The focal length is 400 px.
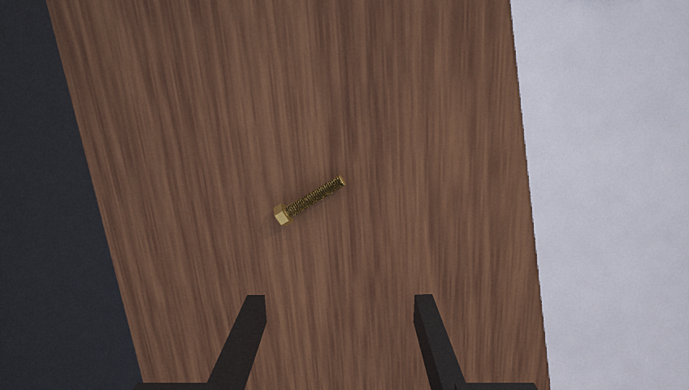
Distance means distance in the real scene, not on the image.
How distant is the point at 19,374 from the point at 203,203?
1242mm

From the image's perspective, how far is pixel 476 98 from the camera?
17.3 centimetres

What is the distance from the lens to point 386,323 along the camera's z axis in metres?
0.21

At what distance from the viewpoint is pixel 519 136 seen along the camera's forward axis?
0.580 feet

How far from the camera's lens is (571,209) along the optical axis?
0.18 m

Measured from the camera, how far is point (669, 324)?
19.9 centimetres

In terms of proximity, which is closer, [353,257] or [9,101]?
[353,257]

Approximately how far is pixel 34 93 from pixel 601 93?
3.322ft

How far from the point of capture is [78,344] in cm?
100.1

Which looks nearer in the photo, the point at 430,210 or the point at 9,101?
the point at 430,210

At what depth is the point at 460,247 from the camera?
0.634ft

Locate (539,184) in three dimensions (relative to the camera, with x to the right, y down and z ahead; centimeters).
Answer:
(9.0, -0.5, 18.2)

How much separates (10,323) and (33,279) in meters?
0.15

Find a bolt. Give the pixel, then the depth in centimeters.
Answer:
(306, 201), 18.2 centimeters

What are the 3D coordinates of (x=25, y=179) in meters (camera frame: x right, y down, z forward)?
(-0.709, -0.035, 0.879)

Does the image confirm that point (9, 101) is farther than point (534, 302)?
Yes

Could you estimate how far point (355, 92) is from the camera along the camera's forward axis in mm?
175

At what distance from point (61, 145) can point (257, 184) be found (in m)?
0.88
